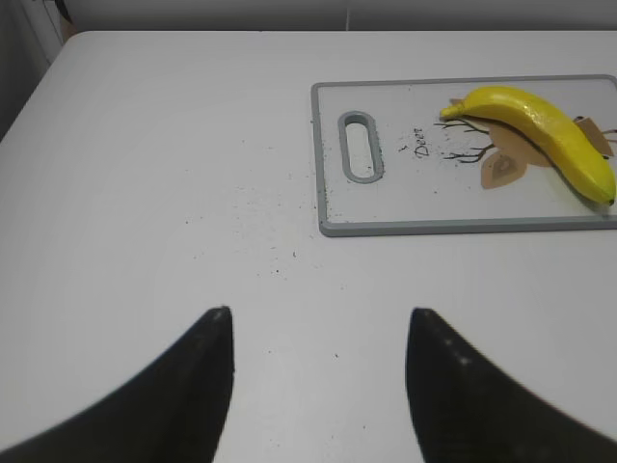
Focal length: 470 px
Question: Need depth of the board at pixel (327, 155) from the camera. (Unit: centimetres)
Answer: 48.9 centimetres.

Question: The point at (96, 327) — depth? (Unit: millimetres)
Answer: 371 millimetres.

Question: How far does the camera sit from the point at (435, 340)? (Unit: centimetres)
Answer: 9.8 centimetres.

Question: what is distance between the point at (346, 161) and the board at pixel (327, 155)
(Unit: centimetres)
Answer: 2.2 centimetres.

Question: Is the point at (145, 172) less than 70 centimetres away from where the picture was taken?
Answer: Yes.

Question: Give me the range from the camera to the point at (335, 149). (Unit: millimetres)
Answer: 496 millimetres.

